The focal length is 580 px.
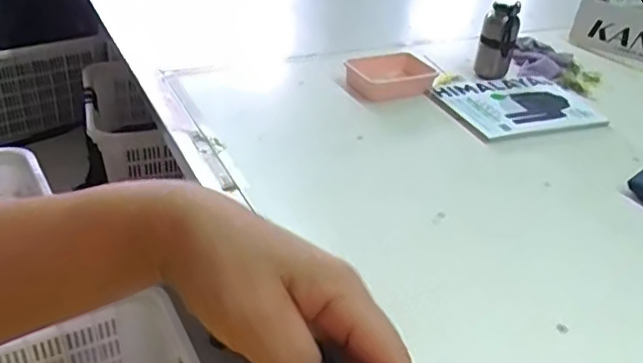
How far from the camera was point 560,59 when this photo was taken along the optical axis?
141.5 cm

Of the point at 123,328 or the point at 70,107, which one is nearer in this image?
the point at 123,328

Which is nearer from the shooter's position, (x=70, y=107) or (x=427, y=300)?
(x=427, y=300)

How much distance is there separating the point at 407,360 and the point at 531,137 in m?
0.936

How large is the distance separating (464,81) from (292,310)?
112.8 centimetres

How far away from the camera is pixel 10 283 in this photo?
9.72 inches

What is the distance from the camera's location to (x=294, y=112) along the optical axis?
1.095 meters

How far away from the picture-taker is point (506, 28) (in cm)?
124.7

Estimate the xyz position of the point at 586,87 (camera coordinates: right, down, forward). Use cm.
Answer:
(61.3, -21.8, 132.8)

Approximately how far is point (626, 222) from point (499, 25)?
56.2cm

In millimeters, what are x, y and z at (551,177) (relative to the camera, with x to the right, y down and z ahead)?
(393, -7, 985)

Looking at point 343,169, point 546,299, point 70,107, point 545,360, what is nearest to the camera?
point 545,360

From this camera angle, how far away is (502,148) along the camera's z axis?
3.438ft

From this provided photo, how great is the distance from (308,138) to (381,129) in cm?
14.4

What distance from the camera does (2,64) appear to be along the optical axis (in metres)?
2.127

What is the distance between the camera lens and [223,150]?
98.0cm

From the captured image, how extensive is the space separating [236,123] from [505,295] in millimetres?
578

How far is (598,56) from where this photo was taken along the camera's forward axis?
59.34 inches

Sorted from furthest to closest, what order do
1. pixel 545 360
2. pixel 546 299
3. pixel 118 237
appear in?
pixel 546 299
pixel 545 360
pixel 118 237

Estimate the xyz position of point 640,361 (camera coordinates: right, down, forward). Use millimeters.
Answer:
(361, 204, 654)

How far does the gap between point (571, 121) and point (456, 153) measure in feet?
0.948

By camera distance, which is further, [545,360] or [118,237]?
[545,360]

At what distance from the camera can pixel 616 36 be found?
5.022ft
